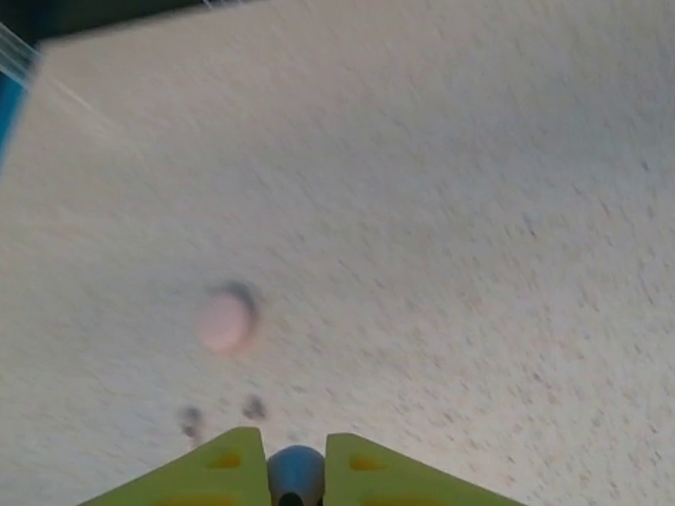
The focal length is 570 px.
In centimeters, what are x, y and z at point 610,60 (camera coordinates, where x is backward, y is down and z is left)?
(-41.3, -13.6, -19.1)

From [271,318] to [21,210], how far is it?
0.359 metres

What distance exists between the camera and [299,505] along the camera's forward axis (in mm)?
87

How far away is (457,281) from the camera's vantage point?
0.396m

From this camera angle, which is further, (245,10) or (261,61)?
(245,10)

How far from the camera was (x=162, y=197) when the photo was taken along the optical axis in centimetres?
52.9

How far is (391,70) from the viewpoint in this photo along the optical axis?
0.482 meters

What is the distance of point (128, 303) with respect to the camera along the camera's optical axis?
49.9cm

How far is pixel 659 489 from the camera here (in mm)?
315

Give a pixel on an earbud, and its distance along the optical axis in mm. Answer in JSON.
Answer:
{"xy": [294, 499], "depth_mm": 88}

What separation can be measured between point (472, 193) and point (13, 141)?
1.827 ft

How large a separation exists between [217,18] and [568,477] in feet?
1.729

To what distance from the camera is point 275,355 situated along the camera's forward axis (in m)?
0.426

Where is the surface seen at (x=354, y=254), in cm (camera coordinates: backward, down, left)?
(-43.3, 0.1, -1.2)

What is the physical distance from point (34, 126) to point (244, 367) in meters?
0.440

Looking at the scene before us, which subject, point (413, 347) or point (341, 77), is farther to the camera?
point (341, 77)

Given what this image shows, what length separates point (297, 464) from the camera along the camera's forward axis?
0.292 feet

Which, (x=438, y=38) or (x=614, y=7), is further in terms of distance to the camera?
(x=438, y=38)
